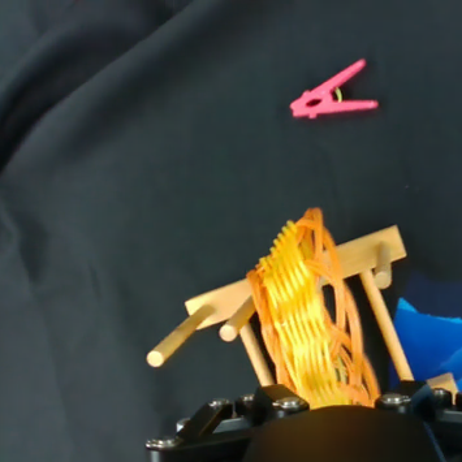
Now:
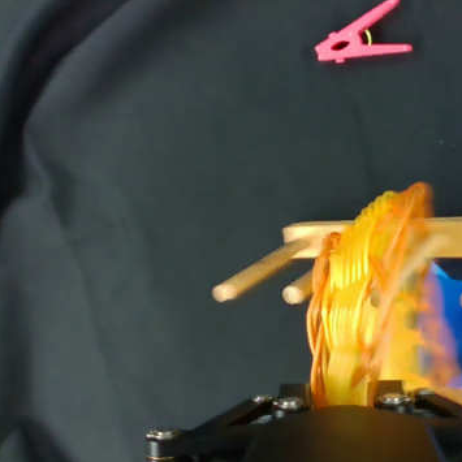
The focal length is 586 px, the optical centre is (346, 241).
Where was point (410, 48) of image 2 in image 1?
[376, 104]
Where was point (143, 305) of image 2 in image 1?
[113, 358]
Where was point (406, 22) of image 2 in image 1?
[373, 81]
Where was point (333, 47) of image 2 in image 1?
[307, 104]
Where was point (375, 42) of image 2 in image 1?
[345, 99]
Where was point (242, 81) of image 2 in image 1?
[220, 135]
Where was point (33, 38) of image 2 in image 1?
[13, 96]
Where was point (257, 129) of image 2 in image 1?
[233, 180]
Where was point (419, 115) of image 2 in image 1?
[385, 164]
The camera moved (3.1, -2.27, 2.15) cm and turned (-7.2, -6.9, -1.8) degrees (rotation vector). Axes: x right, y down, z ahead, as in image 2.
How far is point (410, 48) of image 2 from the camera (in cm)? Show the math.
In image 1: (376, 104)
Lens distortion: small
Without the rotation = (376, 104) rotated by (7.2, 6.9, 1.8) degrees = (456, 23)
Disparity in x = 456 − 410 = 46 px
Pixels from centre = 456 − 346 = 110 px
Depth = (focal length × move right − pixels from centre × move ahead) / disparity = (586 × 3.1 − 110 × 2.15) / 46 = (1816.6 − 236.5) / 46 = 1580.1 / 46 = 34.4 cm
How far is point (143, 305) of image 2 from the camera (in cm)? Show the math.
In image 1: (113, 358)
Lens distortion: small
Without the rotation = (113, 358) rotated by (7.2, 6.9, 1.8) degrees = (192, 274)
Disparity in x = 192 − 143 = 49 px
Pixels from centre = 192 − 346 = -154 px
Depth = (focal length × move right − pixels from centre × move ahead) / disparity = (586 × 3.1 − (-154) × 2.15) / 49 = (1816.6 − (-331.1)) / 49 = 2147.7 / 49 = 43.8 cm
